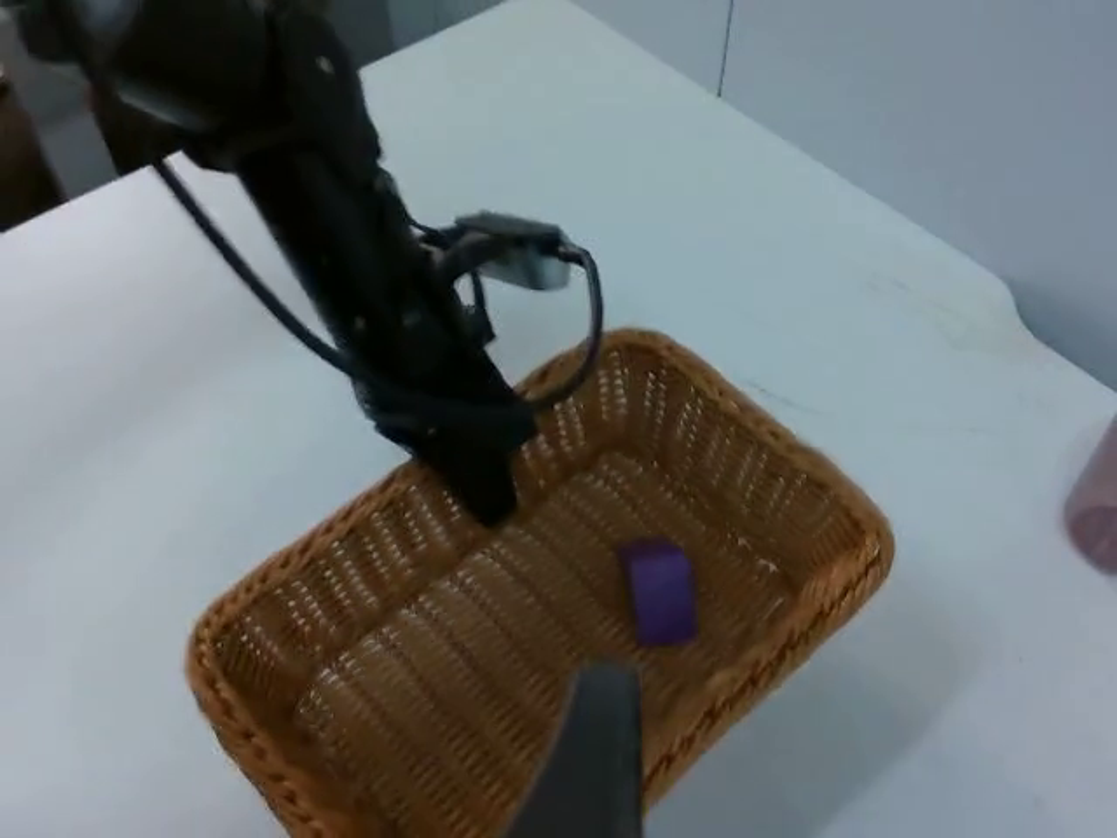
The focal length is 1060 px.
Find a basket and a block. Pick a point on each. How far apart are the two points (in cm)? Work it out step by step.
Basket: at (856, 524), depth ~ 52.6 cm
Block: at (662, 590), depth ~ 54.4 cm
Gap in the image plane ~ 10.0 cm
Depth gap = 54.4 - 52.6 = 1.8 cm
Total distance = sqrt(gap in the image plane**2 + depth gap**2) = sqrt(10.0**2 + 1.8**2) = 10.2 cm
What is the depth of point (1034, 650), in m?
0.566
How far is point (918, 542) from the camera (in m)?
0.607
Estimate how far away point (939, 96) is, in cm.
70.2
